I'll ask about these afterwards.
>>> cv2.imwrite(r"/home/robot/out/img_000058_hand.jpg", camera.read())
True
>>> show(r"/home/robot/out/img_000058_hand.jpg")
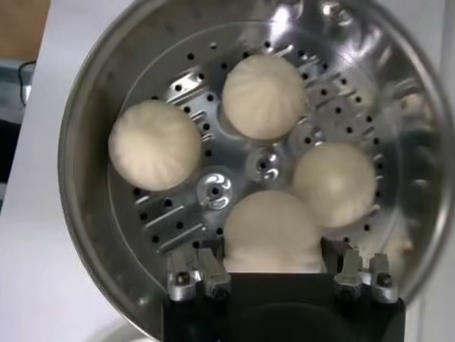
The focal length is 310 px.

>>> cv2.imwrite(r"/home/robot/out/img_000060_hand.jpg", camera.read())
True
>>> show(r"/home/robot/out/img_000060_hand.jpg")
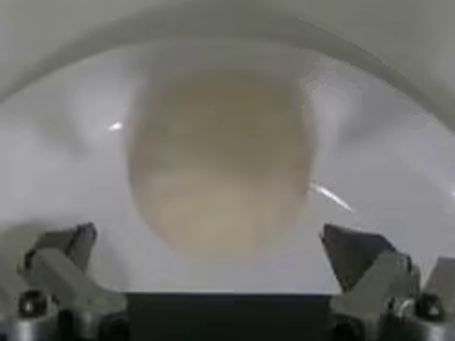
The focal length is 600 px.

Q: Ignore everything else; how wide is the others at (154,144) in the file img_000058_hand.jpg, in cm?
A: 7.1 cm
